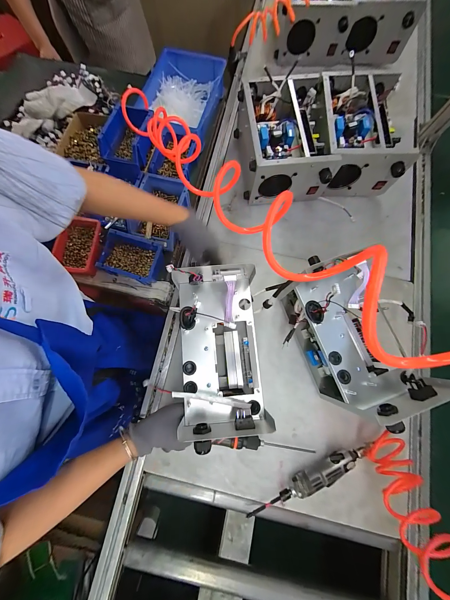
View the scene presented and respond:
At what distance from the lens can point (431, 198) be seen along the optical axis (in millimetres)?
746

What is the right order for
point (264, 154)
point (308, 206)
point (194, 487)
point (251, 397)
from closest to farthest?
point (251, 397), point (194, 487), point (264, 154), point (308, 206)

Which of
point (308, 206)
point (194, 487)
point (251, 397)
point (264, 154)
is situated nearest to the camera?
point (251, 397)

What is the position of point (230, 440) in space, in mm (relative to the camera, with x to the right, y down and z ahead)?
(8, 313, 506)

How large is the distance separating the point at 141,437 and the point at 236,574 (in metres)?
0.422

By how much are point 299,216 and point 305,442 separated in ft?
1.947

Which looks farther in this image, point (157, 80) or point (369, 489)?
point (157, 80)

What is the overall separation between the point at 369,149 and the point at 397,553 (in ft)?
3.065

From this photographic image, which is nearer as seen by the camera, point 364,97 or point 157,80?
point 364,97

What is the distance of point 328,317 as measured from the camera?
1.585 feet

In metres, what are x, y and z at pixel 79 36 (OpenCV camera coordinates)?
(-0.613, -1.105, 0.905)

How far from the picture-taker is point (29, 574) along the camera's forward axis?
0.737 m

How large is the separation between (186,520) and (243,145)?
152.0cm

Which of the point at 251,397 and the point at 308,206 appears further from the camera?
the point at 308,206

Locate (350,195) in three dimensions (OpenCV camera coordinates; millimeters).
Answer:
(374, -315, 689)

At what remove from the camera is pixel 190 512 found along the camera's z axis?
3.350 feet

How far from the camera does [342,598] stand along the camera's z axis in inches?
19.74

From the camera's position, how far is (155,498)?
106.6 cm

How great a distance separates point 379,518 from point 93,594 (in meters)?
0.617

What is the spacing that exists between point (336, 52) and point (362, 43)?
7.5cm

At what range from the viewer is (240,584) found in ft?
1.612

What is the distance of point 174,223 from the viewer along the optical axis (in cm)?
42.5

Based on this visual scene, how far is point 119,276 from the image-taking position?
587 millimetres
